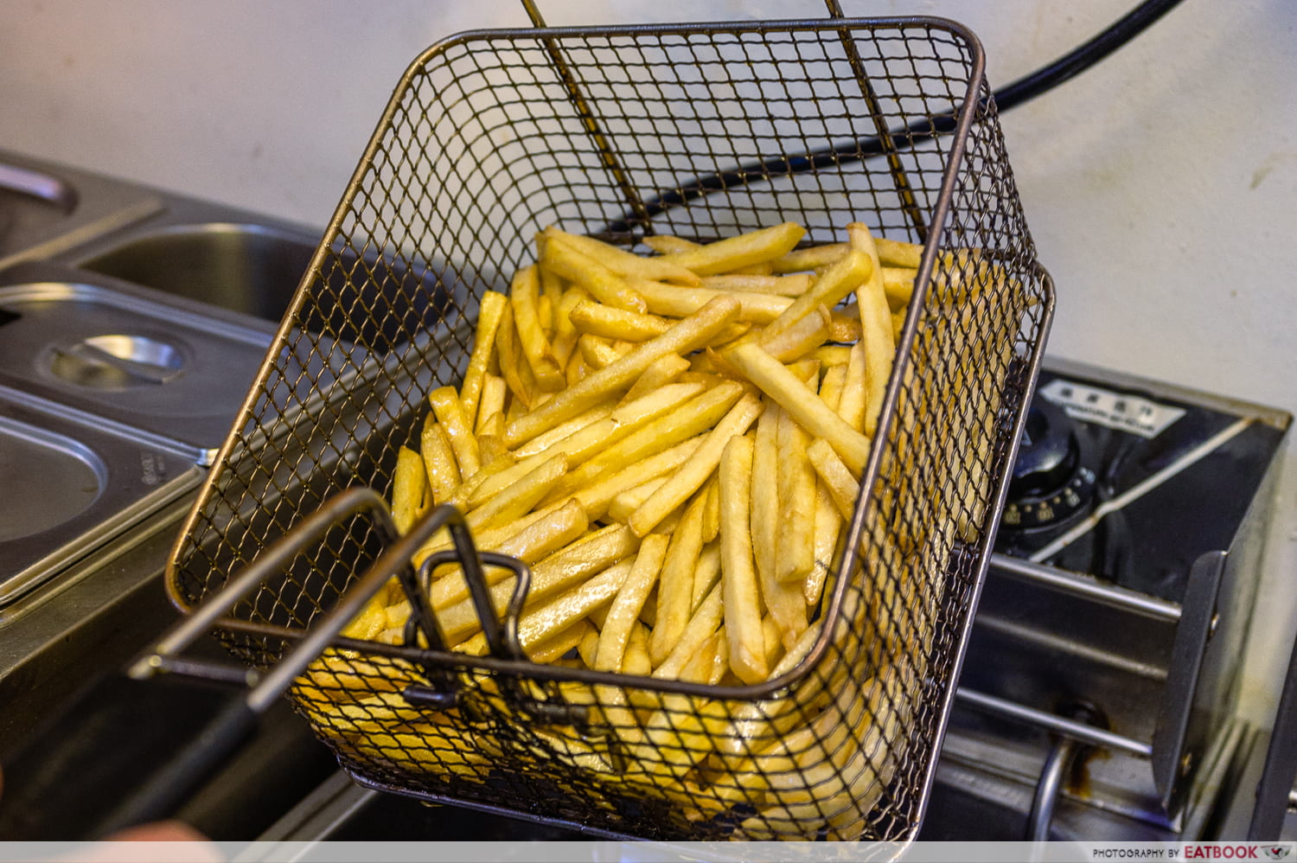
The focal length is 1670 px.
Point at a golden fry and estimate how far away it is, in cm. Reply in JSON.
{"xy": [741, 564], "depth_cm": 47.8}
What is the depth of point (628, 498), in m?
0.50
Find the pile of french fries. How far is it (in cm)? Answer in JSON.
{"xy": [663, 514], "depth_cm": 49.3}
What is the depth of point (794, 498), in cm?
47.5
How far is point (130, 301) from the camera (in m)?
0.77
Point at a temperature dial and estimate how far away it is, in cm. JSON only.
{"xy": [1048, 474], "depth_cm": 66.2}
